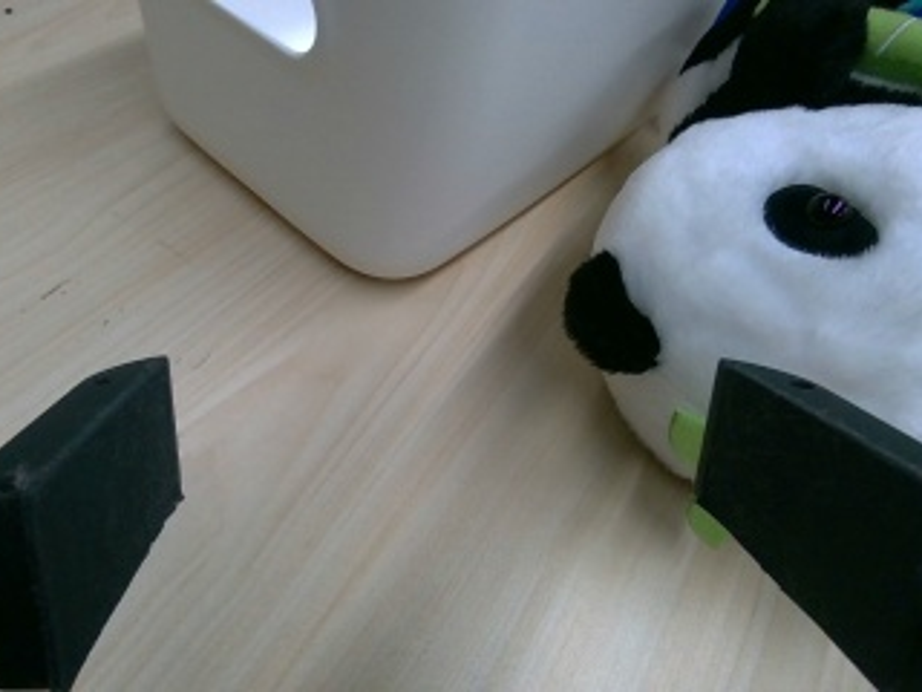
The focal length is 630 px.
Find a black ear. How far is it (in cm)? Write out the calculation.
Pixel: (609, 330)
Edge pixels: (576, 269), (634, 372)
Apparent size = √((634 − 576)² + (372 − 269)²) = 118 px
Actual size ≈ 3.7 cm
Distance from the camera = focal length × actual size ÷ apparent size = 630 × 3.7 ÷ 118 = 19.8 cm
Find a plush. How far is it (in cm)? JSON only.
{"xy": [793, 255], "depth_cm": 15.9}
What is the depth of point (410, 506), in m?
0.204
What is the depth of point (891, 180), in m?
0.159
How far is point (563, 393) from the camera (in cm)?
23.8
